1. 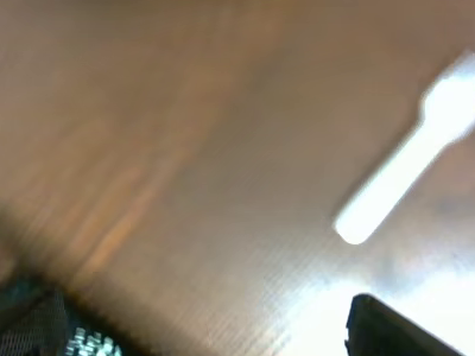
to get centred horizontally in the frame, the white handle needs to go left.
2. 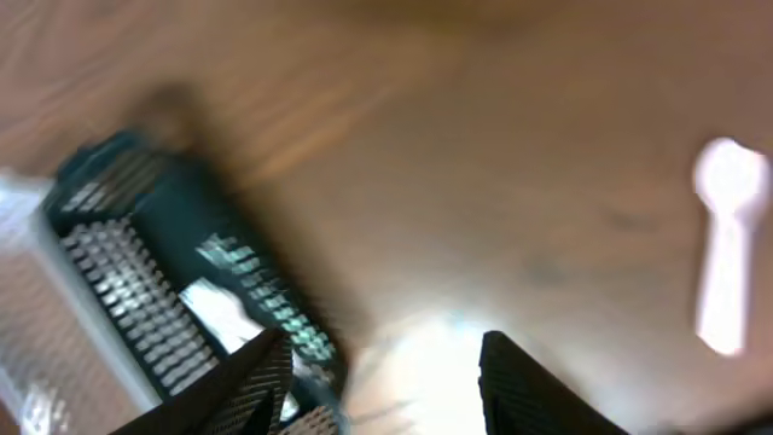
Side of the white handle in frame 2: right.
